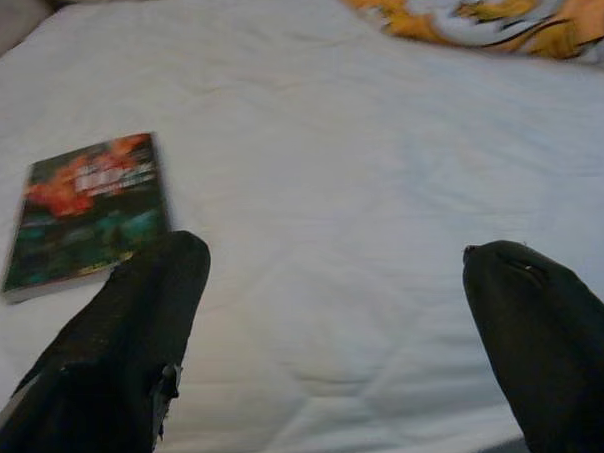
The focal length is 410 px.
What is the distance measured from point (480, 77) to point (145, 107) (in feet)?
1.565

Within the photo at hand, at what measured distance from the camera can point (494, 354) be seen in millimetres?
85

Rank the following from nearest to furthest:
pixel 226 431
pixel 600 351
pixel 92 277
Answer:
pixel 600 351 → pixel 226 431 → pixel 92 277

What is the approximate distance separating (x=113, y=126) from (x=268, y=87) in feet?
0.733

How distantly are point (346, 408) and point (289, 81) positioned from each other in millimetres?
476

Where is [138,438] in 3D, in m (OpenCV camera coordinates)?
(-0.026, 0.034, 0.066)

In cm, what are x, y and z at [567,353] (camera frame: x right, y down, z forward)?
(4.2, 2.0, 6.5)

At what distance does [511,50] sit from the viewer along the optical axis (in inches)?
23.94

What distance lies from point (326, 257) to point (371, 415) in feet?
0.424

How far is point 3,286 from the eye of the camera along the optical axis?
341 mm

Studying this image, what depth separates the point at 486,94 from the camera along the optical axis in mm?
537

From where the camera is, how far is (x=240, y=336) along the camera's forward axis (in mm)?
315

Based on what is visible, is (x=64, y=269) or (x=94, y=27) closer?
(x=64, y=269)

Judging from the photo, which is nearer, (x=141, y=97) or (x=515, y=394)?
(x=515, y=394)

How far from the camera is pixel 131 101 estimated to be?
0.606m

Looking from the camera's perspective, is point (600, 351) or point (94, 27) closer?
point (600, 351)

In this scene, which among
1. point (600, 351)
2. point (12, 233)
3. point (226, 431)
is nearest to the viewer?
point (600, 351)

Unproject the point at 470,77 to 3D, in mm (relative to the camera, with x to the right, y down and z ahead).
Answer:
(238, -210, 574)

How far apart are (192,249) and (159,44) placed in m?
0.824

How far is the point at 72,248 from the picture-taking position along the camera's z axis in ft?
1.199

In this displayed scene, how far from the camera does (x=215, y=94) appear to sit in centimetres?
60.2

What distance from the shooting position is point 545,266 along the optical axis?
0.256 ft

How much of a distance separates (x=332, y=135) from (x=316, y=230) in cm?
16.3
